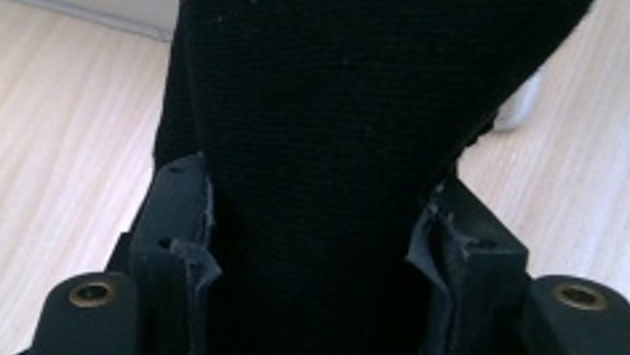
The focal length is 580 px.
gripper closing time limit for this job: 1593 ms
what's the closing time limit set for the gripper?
the gripper's closing time limit is 1593 ms.
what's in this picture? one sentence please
a close-up of a piece of black knitted fabric, maybe a sock, between two dark gripper jaws, with a pale wood-look surface behind it.
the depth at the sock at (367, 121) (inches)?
3.1 inches
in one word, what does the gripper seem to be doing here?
grasping
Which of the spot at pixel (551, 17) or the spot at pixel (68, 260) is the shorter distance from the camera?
The spot at pixel (551, 17)
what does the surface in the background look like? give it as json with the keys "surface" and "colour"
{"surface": "wood-grain", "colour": "light beige"}
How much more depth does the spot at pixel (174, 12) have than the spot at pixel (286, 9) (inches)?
7.8 inches
